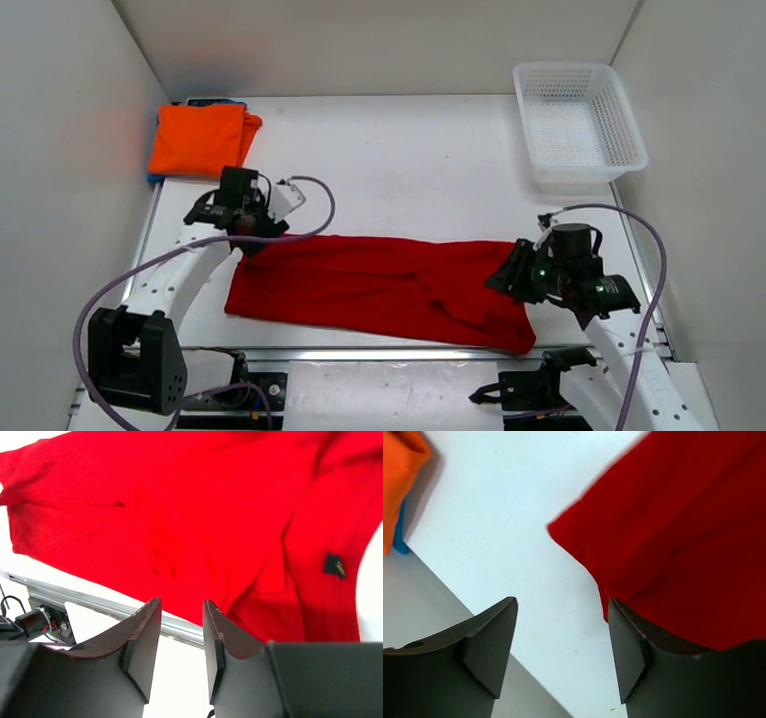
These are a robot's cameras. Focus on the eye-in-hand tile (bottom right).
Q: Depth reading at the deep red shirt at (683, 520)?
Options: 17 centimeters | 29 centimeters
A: 17 centimeters
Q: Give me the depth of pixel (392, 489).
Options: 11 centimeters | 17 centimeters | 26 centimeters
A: 26 centimeters
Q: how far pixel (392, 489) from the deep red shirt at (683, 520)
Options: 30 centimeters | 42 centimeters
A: 30 centimeters
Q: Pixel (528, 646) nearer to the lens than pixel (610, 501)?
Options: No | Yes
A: No
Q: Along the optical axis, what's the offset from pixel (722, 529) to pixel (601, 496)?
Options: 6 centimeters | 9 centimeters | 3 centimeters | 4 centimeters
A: 3 centimeters
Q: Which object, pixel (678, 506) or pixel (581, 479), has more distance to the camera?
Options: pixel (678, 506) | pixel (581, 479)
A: pixel (581, 479)
